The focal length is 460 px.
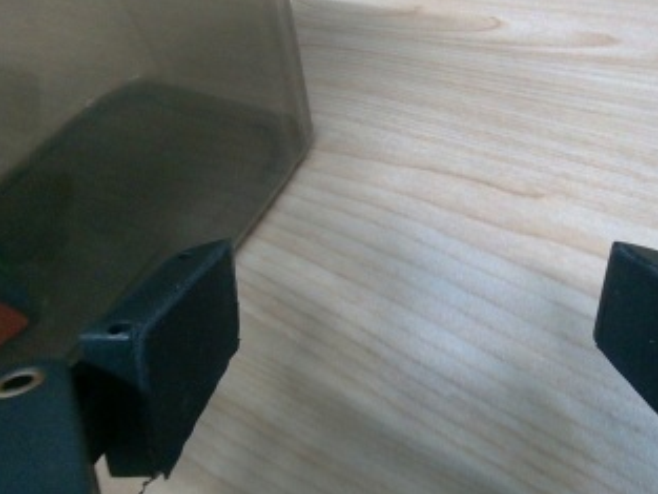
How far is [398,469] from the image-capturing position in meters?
0.11

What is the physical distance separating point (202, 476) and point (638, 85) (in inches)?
7.77

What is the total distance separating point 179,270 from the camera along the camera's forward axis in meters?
0.08

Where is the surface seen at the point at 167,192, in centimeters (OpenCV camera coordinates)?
(-4.3, -1.5, 12.5)

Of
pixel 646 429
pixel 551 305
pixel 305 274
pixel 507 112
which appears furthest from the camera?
pixel 507 112

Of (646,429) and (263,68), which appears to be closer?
(646,429)

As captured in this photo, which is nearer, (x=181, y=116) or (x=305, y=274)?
(x=181, y=116)

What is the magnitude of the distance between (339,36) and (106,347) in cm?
19.9

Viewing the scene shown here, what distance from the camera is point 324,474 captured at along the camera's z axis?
11.3cm

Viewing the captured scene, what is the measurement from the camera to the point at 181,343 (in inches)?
2.94

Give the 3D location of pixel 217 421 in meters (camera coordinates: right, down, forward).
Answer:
(-0.030, 0.047, 0.127)

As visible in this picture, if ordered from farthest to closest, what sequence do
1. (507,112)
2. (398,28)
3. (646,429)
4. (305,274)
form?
1. (398,28)
2. (507,112)
3. (305,274)
4. (646,429)

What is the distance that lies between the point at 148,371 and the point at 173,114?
0.07 metres

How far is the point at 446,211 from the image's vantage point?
0.491 feet

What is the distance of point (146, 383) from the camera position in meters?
0.07

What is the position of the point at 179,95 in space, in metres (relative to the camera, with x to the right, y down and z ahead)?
(-0.037, -0.038, 0.117)

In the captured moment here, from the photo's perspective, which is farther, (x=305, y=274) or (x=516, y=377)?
(x=305, y=274)

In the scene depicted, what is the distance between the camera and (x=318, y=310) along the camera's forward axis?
139mm

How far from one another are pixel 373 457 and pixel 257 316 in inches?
2.13

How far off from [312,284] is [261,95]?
60mm

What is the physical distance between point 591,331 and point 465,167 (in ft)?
0.23

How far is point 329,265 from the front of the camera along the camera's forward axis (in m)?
0.15

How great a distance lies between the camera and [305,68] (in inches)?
8.37
